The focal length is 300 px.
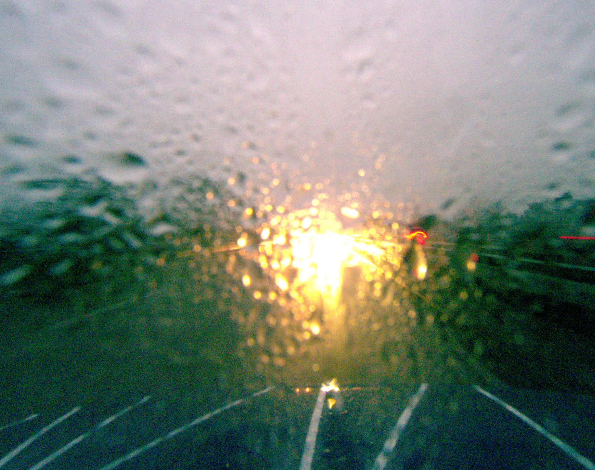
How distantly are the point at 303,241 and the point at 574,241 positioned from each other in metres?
32.5

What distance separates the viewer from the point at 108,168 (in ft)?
82.1

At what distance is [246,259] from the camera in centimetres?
2105

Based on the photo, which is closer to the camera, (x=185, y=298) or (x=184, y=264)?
(x=185, y=298)

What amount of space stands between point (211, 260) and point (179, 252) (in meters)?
2.62

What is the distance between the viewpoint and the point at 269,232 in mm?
68945

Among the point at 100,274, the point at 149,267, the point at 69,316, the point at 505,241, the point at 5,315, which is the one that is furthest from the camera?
the point at 505,241

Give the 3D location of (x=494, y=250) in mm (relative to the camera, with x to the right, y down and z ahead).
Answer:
(4778, 372, 6738)

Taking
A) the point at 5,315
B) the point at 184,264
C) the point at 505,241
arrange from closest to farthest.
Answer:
the point at 5,315 → the point at 184,264 → the point at 505,241

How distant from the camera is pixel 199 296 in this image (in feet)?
28.6

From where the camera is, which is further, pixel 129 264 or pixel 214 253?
pixel 214 253

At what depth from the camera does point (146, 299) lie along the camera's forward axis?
865 centimetres

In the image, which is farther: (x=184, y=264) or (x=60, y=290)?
(x=184, y=264)

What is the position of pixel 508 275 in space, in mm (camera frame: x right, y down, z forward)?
(3211, 611, 4204)

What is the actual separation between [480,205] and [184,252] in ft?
225

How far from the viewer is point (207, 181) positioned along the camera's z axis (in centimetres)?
4234

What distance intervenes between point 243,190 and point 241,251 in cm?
1685

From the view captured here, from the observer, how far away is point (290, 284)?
9.83m

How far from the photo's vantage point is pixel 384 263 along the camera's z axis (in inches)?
544

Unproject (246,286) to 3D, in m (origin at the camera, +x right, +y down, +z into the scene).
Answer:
(-1.58, 1.68, 9.76)

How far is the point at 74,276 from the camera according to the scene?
1128 cm

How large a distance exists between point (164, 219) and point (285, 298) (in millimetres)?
43284

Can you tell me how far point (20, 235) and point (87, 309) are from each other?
4500cm
